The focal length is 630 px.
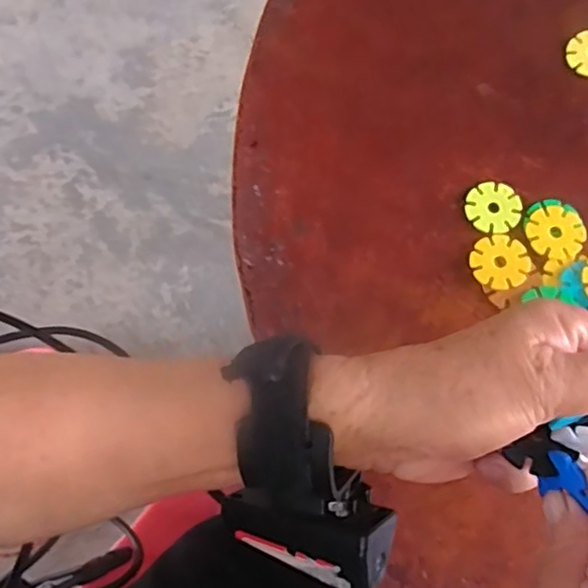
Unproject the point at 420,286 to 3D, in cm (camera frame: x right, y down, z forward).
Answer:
(7.0, -0.4, 34.2)

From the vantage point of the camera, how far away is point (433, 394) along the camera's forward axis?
0.215 metres

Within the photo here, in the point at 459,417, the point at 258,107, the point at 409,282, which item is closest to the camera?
the point at 459,417

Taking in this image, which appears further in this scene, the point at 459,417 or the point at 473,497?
the point at 473,497

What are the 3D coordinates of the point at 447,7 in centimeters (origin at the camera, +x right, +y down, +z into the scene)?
(9.8, -18.2, 40.0)

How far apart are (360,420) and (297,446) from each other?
0.078 ft

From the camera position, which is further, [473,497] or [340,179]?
[340,179]

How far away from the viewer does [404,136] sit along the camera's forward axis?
1.229 ft

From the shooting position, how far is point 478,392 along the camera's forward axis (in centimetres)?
21.1

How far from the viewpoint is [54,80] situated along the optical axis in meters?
1.071

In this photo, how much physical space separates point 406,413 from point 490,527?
0.388 feet

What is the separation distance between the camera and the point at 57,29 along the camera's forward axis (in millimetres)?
1083

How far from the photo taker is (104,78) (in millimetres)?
1066

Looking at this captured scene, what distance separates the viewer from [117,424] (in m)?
0.234

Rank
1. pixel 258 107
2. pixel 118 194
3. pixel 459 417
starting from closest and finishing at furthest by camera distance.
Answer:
1. pixel 459 417
2. pixel 258 107
3. pixel 118 194

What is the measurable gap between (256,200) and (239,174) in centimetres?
2.0

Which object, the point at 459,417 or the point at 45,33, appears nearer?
the point at 459,417

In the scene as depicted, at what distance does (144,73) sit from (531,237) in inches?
34.19

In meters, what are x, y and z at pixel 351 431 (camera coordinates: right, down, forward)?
(0.021, 0.049, 0.224)

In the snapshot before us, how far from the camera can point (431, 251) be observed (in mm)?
347

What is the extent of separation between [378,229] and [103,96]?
2.750ft

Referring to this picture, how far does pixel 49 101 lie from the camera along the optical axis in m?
1.062

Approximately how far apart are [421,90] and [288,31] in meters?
0.094
